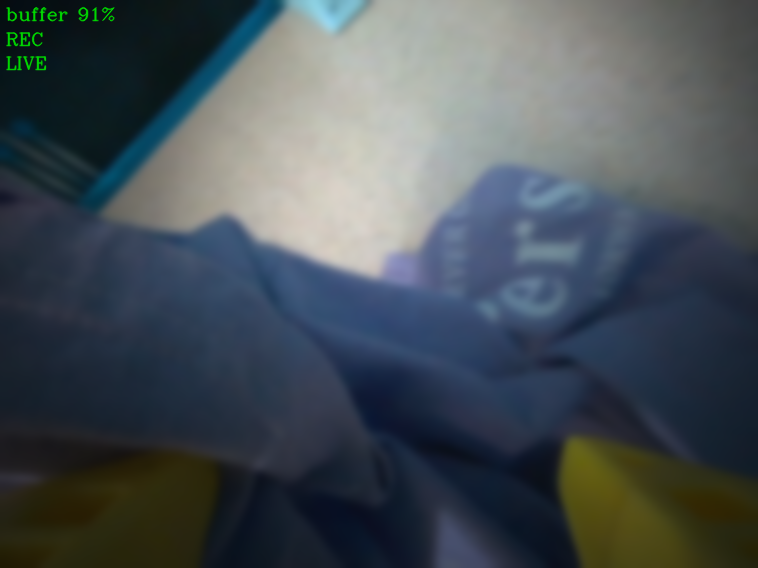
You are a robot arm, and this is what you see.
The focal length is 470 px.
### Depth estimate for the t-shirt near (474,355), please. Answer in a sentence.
The camera is separated from the t-shirt near (474,355) by 21.7 centimeters.

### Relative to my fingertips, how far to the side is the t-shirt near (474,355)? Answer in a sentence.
The side offset from the fingertips to the t-shirt near (474,355) works out to 4.2 centimeters right.

